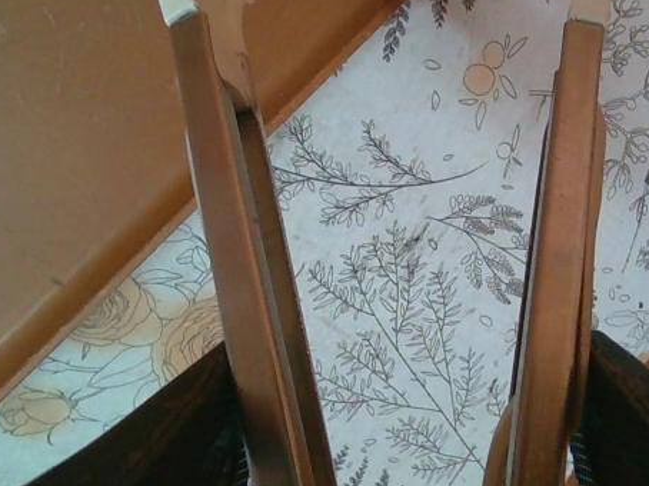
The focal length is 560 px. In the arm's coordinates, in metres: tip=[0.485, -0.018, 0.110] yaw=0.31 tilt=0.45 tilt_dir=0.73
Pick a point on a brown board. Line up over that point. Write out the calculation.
Brown board: pixel (65, 165)
Spot straight below the gripper: (411, 360)
Offset right in the picture ≈ -0.060 m
Offset up in the picture ≈ 0.019 m
Picture right, in the arm's axes = (cos(yaw), sin(yaw)) = (cos(0.31), sin(0.31)) = (0.952, 0.305)
Picture up, in the arm's axes = (-sin(yaw), cos(yaw)) = (-0.305, 0.952)
Move = offset right × picture right + offset up × picture up = -0.060 × (0.952, 0.305) + 0.019 × (-0.305, 0.952) = (-0.063, 0.000) m
New position = tip + move = (0.485, -0.018) + (-0.063, 0.000) = (0.422, -0.018) m
Distance to move = √((-0.063)² + 0.000²) = 0.063 m
Already lined up (within 0.02 m)? 0.063 ≥ 0.02, so no
